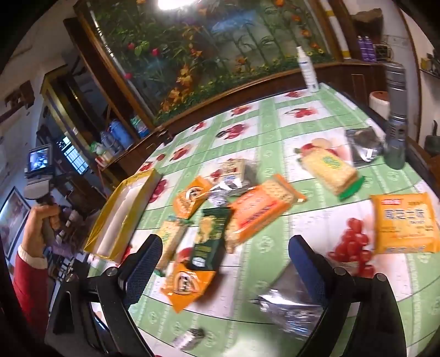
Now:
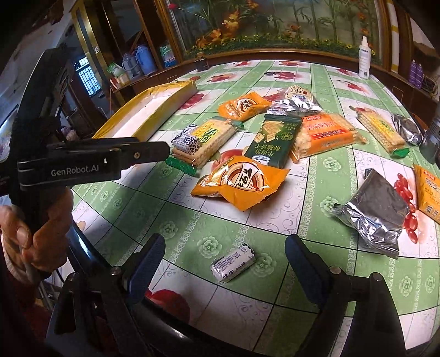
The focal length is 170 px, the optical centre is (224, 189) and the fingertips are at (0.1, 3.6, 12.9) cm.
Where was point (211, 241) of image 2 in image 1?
[177, 324]
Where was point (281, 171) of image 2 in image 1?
[209, 273]
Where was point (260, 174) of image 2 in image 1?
[194, 279]
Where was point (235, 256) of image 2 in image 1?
[184, 337]
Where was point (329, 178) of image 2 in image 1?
[260, 261]
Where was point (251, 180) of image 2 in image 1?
[190, 283]
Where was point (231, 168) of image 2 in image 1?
[176, 276]
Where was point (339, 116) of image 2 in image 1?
[274, 180]
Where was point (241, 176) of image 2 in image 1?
[183, 282]
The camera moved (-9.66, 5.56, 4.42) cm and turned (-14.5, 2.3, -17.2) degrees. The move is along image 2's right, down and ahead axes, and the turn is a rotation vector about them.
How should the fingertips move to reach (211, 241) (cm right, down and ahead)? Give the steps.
Match in image 1: (177, 324)
Lens distortion: too large to triangulate
Estimated depth ≈ 14.5 cm
Right of the camera ≈ -1.1 cm
Down from the camera ≈ 4.6 cm
From the fingertips = (right, down, depth) - fingertips = (-1.1, 4.6, 14.5) - (0.1, 3.6, 12.9) = (-1.2, 1.0, 1.6) cm
Is that point where the fingertips would close? maybe
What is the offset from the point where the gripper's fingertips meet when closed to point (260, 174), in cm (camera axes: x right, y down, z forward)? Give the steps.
Match in image 1: (194, 279)
Lens distortion: too large to triangulate
Estimated depth ≈ 14.6 cm
Right of the camera = (x - centre x) × depth / focal length = (260 - 224) × 14.6 / 170 = 3.1 cm
Down from the camera = (y - centre y) × depth / focal length = (174 - 189) × 14.6 / 170 = -1.3 cm
From the fingertips = (right, down, depth) - fingertips = (3.1, -1.3, 14.6) - (0.1, 3.6, 12.9) = (3.0, -4.9, 1.7) cm
Is that point where the fingertips would close? no
